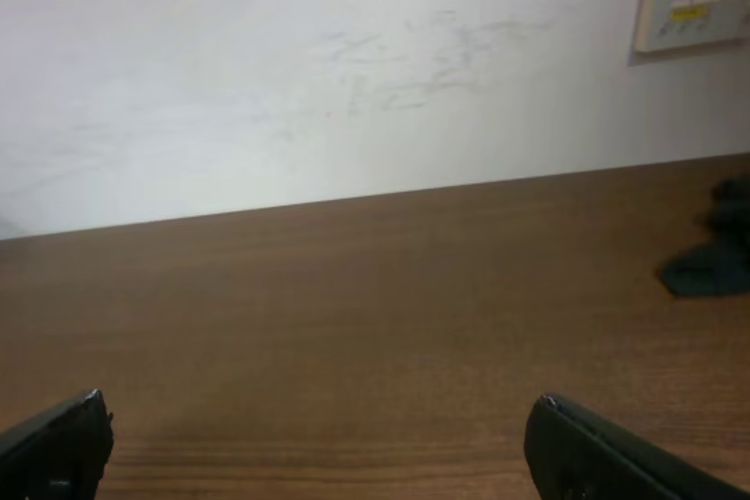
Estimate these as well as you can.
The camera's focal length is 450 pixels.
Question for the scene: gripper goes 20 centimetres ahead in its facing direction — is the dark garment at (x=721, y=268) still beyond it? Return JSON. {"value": true}
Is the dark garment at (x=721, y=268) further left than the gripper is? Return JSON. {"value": false}
